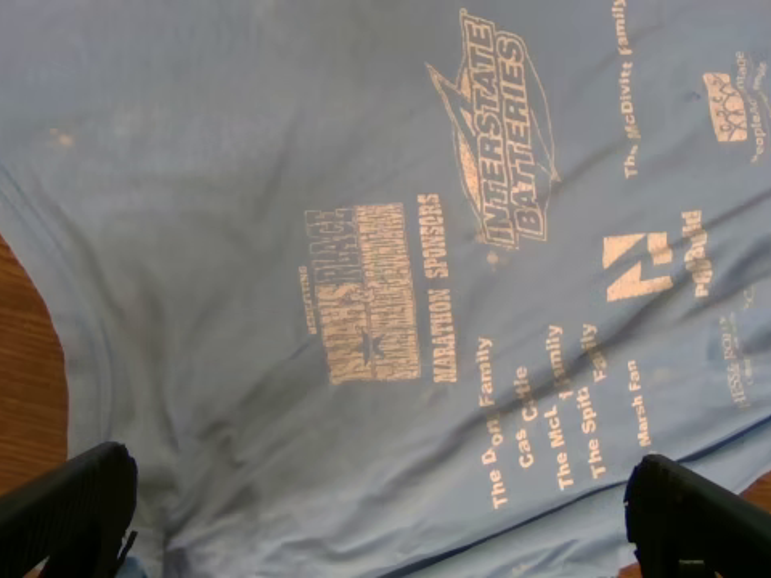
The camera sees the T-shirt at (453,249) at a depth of 26.7 centimeters.
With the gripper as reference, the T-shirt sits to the right.
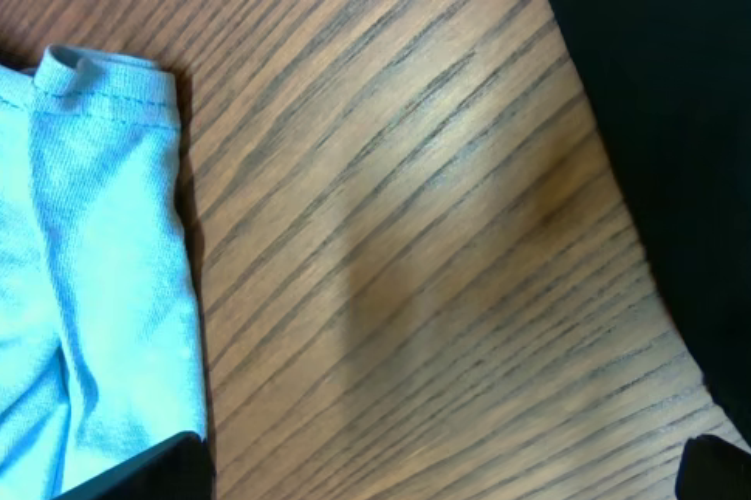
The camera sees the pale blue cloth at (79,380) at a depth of 17.6 centimeters.
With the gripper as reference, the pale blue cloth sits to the left.
